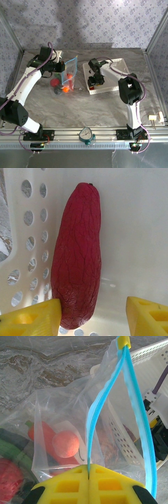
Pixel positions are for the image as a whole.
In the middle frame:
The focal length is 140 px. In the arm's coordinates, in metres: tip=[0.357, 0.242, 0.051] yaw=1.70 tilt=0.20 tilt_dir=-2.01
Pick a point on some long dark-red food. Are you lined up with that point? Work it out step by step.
Long dark-red food: pixel (77, 255)
Spot straight below the gripper: (93, 303)
Gap right in the picture ≈ -0.010 m
Gap up in the picture ≈ 0.035 m
Picture right, in the arm's axes = (cos(yaw), sin(yaw)) = (cos(1.70), sin(1.70)) = (-0.129, 0.992)
Picture up, in the arm's axes = (-sin(yaw), cos(yaw)) = (-0.992, -0.129)
Move = gap right * picture right + gap up * picture up = -0.010 * (-0.129, 0.992) + 0.035 * (-0.992, -0.129) = (-0.033, -0.014) m
New position = tip + move = (0.357, 0.242) + (-0.033, -0.014) = (0.324, 0.228) m
Distance to move = sqrt((-0.033)^2 + (-0.014)^2) = 0.036 m
Lined up (within 0.02 m)? 0.036 >= 0.02, so no
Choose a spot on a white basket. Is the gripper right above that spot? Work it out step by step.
White basket: pixel (154, 220)
Spot straight below the gripper: (93, 303)
Gap right in the picture ≈ 0.040 m
Gap up in the picture ≈ 0.052 m
Picture right, in the arm's axes = (cos(yaw), sin(yaw)) = (cos(1.70), sin(1.70)) = (-0.129, 0.992)
Picture up, in the arm's axes = (-sin(yaw), cos(yaw)) = (-0.992, -0.129)
Move = gap right * picture right + gap up * picture up = 0.040 * (-0.129, 0.992) + 0.052 * (-0.992, -0.129) = (-0.057, 0.033) m
New position = tip + move = (0.357, 0.242) + (-0.057, 0.033) = (0.300, 0.275) m
Distance to move = sqrt((-0.057)^2 + 0.033^2) = 0.066 m
Lined up (within 0.02 m)? 0.066 >= 0.02, so no
